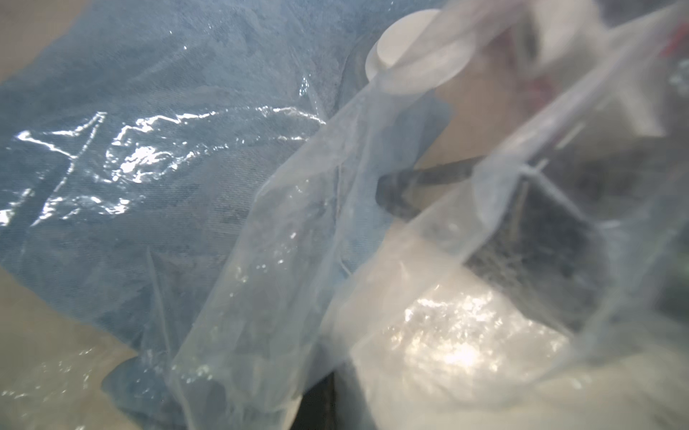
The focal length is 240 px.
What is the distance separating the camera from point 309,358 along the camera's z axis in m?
0.170

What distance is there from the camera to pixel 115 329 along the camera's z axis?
0.558 feet

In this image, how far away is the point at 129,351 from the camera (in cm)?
17.2

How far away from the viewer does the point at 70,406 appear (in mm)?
165

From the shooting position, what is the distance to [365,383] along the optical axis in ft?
0.632

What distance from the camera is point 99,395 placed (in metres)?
0.167

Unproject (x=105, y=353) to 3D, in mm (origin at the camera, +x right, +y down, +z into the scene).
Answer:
(-165, 95, 170)

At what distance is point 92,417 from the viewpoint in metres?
0.165

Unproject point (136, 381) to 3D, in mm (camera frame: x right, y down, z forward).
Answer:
(-143, 115, 171)

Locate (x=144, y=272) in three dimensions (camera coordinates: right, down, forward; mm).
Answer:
(-134, 40, 166)

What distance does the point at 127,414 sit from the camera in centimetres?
16.8

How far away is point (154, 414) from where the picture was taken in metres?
0.170
